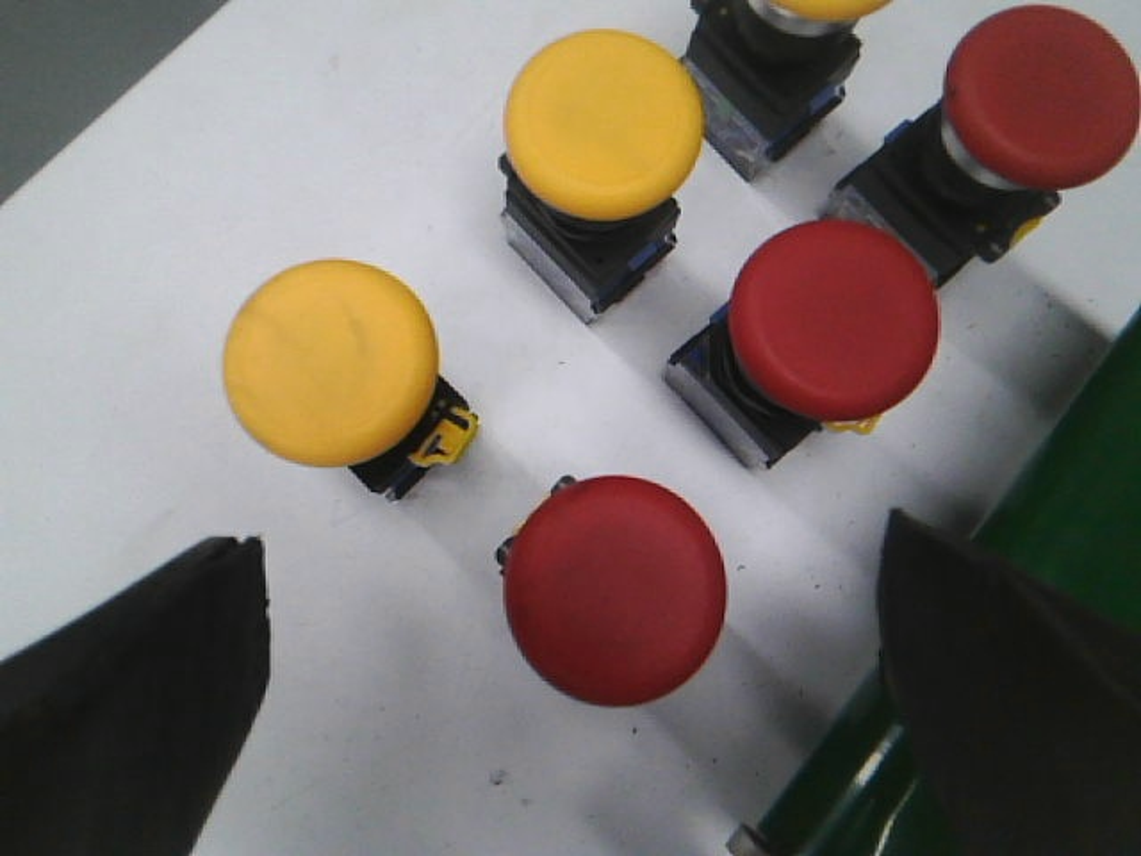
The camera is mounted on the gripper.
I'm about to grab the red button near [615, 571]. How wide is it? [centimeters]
It measures about 3.7 cm.
